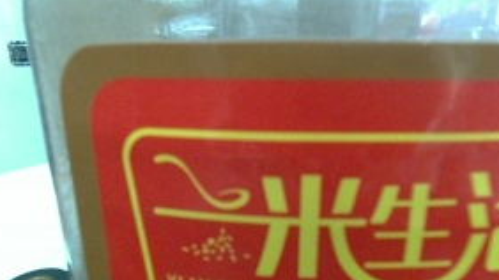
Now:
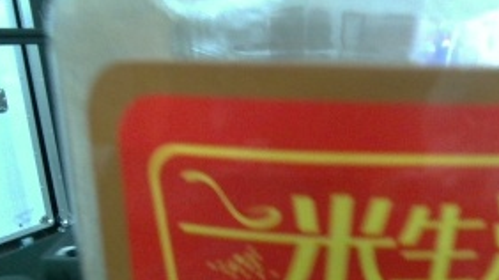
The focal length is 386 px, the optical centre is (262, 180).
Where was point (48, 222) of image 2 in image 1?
hidden
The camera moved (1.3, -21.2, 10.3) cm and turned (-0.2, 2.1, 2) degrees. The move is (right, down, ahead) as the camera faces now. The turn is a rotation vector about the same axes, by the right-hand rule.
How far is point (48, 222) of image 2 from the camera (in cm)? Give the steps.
Match in image 1: hidden, so can't triangulate
Depth ≈ 182.9 cm
